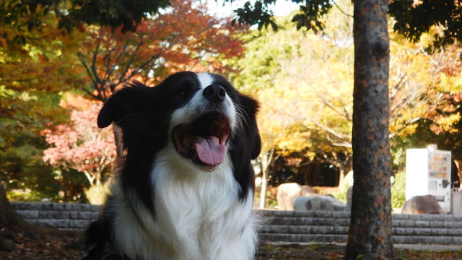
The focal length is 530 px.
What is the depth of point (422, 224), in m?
11.391
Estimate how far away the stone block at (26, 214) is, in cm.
953.1
